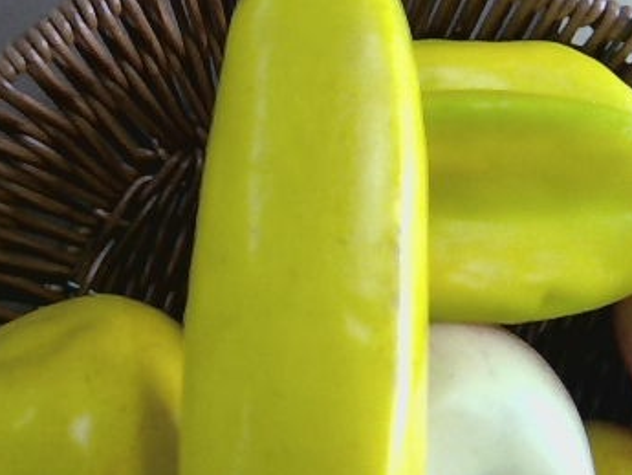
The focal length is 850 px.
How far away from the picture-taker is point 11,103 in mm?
190

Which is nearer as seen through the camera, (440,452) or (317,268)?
(317,268)

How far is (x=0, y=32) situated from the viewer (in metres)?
0.226

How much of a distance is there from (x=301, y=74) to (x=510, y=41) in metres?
0.093

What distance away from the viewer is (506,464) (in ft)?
0.576

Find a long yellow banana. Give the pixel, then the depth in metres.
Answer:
(306, 287), 0.128 metres

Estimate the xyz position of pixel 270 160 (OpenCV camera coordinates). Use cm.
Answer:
(-0.7, -1.2, 13.3)

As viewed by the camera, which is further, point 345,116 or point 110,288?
point 110,288

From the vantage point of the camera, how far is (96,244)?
0.734 ft

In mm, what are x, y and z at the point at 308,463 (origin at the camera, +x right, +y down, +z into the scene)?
(-1, 32, 124)

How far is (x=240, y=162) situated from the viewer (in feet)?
0.442

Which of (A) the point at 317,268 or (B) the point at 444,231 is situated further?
(B) the point at 444,231

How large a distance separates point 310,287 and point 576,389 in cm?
13.1

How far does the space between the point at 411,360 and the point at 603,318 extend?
0.117m

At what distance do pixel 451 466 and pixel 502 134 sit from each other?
67 millimetres

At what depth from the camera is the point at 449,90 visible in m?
0.186

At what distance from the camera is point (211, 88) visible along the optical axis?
21.7 cm

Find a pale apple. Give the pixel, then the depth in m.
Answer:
[508, 470], 0.176 m

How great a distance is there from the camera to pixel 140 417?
0.157 m
